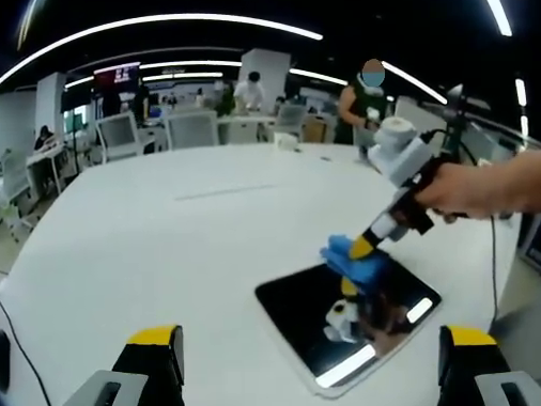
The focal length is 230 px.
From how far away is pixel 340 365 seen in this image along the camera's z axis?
167 millimetres

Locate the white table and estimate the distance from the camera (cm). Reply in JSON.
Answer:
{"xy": [165, 245], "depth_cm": 34.4}

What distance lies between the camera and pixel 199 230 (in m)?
0.391

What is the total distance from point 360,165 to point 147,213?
2.811 feet

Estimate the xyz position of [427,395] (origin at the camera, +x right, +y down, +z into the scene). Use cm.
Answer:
(14.4, 18.5, 11.8)

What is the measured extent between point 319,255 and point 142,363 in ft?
0.995

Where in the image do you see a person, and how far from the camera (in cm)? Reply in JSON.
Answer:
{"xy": [362, 100], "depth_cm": 133.7}

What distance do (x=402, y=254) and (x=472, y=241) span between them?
0.870 ft

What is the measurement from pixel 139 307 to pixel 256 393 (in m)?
0.171

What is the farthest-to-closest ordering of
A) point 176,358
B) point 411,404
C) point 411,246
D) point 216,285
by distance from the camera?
point 411,246, point 216,285, point 411,404, point 176,358

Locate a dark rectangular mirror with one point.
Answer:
[349, 314]

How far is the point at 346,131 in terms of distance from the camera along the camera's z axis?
1608mm

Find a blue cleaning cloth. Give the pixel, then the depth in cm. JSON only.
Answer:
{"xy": [343, 256], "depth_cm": 30.9}

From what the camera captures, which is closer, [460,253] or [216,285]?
[216,285]

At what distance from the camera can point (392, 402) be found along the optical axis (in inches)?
4.85

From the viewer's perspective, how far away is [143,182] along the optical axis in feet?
2.023

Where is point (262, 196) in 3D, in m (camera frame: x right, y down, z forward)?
(-0.019, -0.017, 0.545)

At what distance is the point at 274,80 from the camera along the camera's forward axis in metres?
5.213

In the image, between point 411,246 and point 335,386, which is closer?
point 335,386

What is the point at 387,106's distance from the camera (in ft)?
4.313

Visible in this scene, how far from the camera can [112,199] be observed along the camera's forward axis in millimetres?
504
